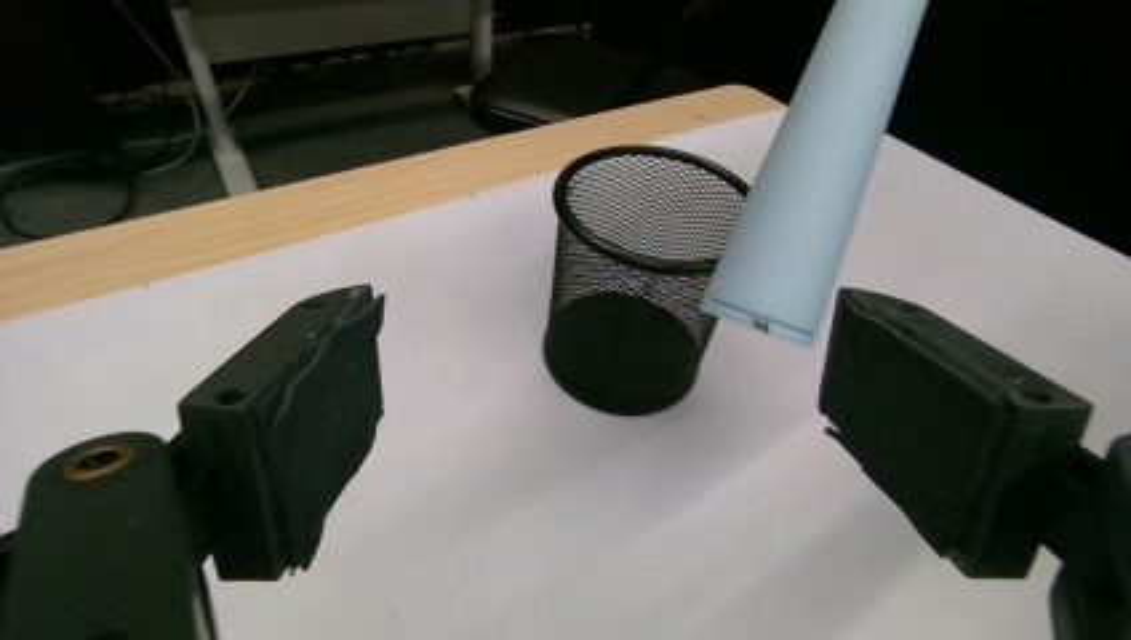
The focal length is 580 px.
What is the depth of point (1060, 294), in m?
0.390
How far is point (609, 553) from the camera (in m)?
0.234
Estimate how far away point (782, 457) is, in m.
0.275
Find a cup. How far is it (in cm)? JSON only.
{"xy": [641, 284], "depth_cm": 22.3}
